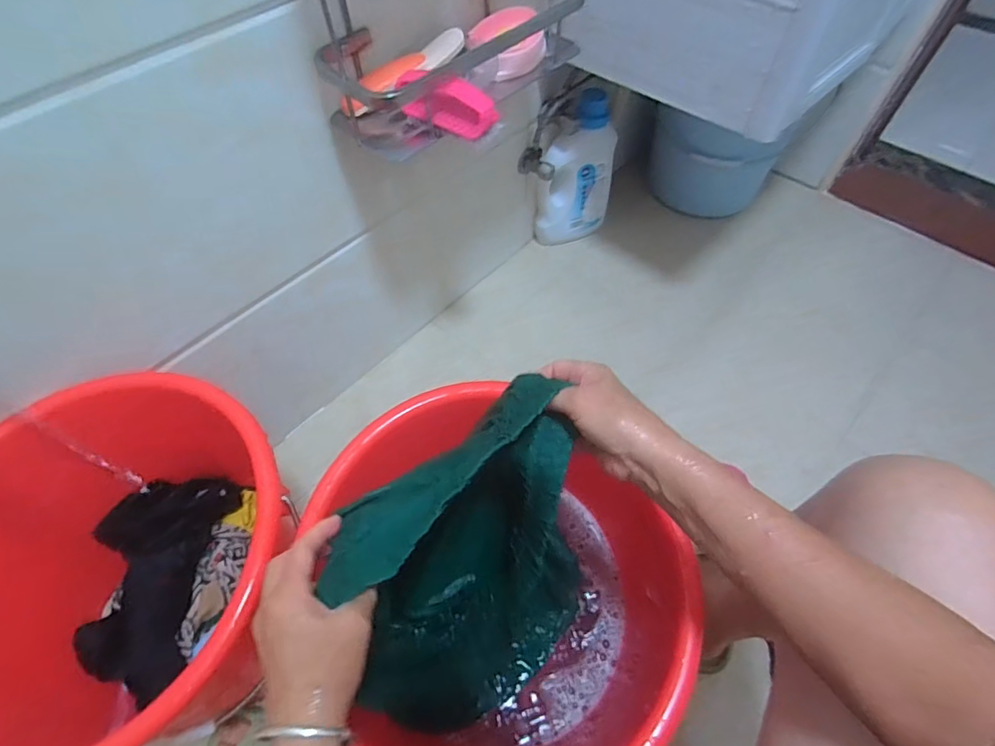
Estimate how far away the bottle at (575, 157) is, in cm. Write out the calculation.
Edges: (586, 88), (565, 243)
Real size ≈ 31.6 cm
Size in pixels = √((586 − 565)² + (243 − 88)²) = 156 px
Focal length ≈ 500 px
Depth = focal length × real size ÷ size in pixels = 500 × 31.6 ÷ 156 = 101.3 cm
